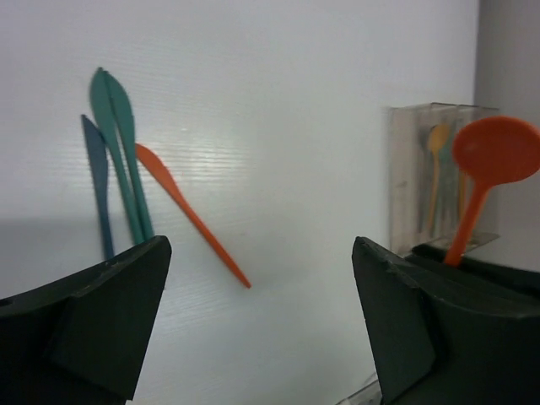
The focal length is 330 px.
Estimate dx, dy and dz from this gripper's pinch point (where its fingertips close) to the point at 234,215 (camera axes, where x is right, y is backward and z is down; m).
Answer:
(-0.032, -0.187, -0.008)

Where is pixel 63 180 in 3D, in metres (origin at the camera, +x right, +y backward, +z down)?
(-0.157, -0.246, -0.020)

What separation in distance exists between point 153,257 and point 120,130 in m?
0.173

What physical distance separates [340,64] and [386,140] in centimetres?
13.2

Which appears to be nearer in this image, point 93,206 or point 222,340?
point 93,206

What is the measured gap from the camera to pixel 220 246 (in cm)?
32.7

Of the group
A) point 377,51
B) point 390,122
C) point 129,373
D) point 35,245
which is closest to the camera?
point 129,373

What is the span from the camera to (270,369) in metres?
0.382

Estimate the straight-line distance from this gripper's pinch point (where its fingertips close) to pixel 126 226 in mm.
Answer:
171

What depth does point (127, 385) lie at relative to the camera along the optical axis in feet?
0.357

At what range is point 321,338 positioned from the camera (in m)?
0.427

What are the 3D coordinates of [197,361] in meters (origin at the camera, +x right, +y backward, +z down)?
(-0.075, -0.325, 0.153)

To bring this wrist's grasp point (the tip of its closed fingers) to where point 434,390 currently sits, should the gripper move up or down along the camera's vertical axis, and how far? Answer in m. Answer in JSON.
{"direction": "down", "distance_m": 0.028}

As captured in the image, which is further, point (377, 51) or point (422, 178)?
point (422, 178)

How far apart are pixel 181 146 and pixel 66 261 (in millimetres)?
132

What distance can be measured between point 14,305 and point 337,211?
38.0 cm

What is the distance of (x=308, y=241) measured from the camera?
0.399 m

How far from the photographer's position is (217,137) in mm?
317

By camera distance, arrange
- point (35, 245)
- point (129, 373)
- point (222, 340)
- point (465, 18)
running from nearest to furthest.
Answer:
point (129, 373) → point (35, 245) → point (222, 340) → point (465, 18)

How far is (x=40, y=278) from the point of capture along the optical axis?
242 mm

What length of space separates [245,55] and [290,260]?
8.91 inches

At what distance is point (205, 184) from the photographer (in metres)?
0.314

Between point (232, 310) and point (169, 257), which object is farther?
point (232, 310)

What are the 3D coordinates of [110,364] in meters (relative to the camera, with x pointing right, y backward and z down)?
(-0.048, -0.097, 0.047)

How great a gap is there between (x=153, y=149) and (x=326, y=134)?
0.211m

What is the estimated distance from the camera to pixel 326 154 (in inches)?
15.90

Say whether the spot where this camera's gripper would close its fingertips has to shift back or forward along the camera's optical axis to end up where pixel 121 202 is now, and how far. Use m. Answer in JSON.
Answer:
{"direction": "forward", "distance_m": 0.122}
